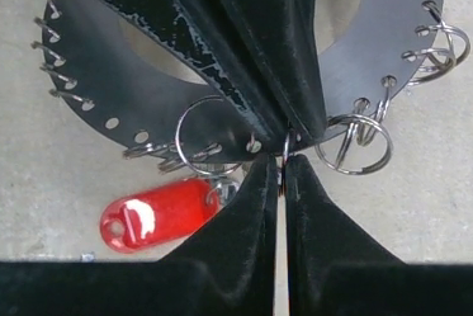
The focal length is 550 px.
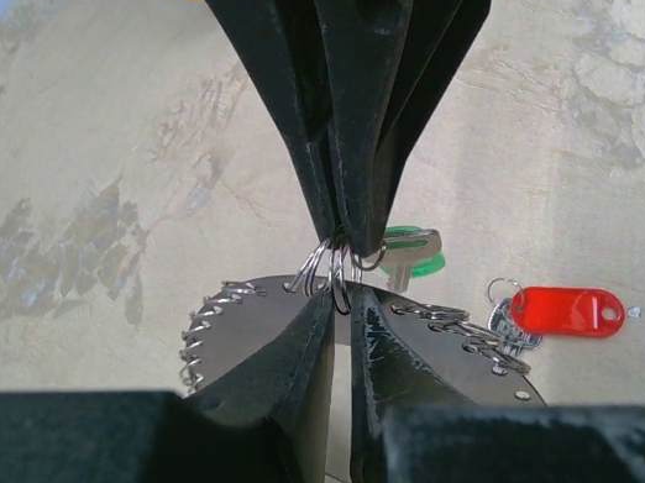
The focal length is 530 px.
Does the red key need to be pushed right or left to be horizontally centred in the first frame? right
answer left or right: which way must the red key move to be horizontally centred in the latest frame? left
